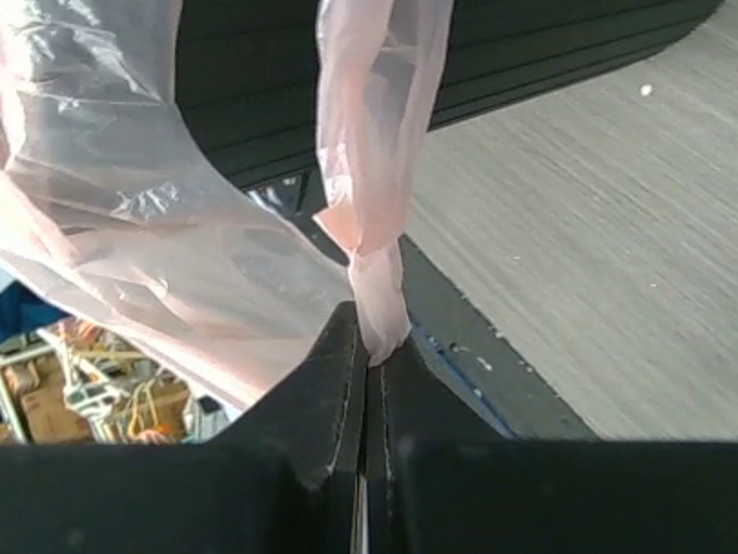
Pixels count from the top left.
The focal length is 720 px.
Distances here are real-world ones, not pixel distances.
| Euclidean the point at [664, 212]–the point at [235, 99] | 242 millimetres. |
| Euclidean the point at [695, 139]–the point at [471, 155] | 150 millimetres. |
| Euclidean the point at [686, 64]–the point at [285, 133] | 208 millimetres. |
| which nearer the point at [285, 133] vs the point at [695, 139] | The point at [285, 133]. |
